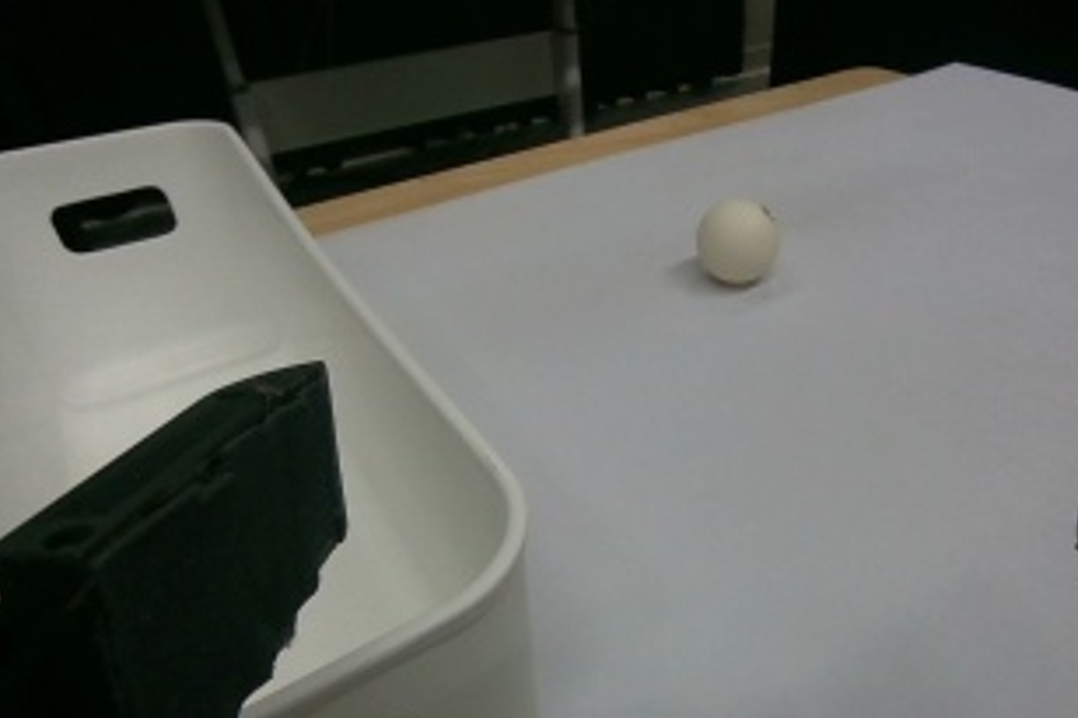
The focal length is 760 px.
Query: If I flick the ball sideways toward whichever left-or-right border of the image is farthest, does it go right or left?
Result: left
Query: Where would the ball land, bottom or top, once the image is given a quarter-turn counterclockwise?
Result: top
